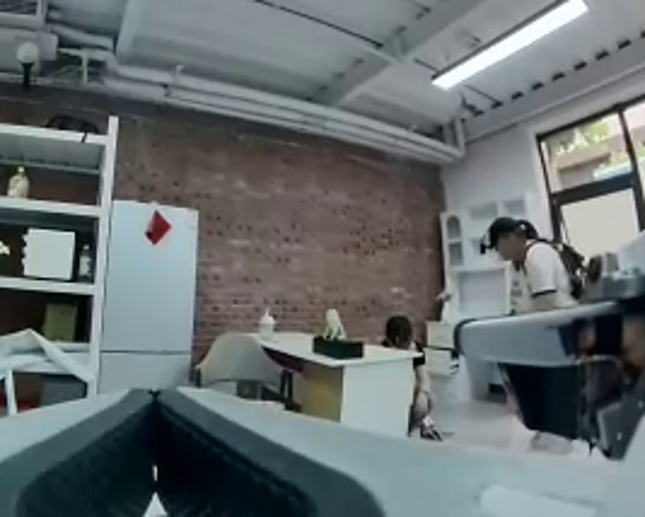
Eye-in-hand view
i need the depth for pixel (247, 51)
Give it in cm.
The camera is 266.4 cm from pixel (247, 51).
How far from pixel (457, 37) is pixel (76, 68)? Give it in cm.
Straight line: 300.2 cm.
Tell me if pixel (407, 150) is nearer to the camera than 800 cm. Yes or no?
yes
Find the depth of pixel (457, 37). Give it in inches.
Around 110.1 in.
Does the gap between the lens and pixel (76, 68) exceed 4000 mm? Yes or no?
no
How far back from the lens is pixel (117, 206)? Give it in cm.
Looks like 175.1 cm.
